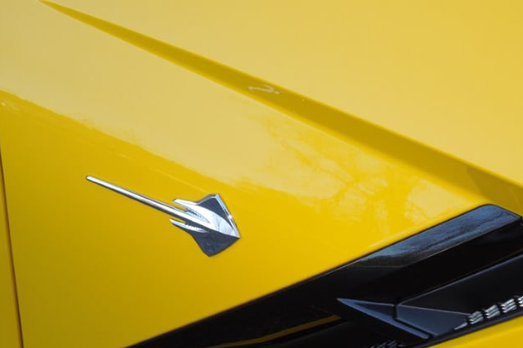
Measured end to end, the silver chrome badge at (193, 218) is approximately 16 centimetres.
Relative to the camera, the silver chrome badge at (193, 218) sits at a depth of 123 centimetres.
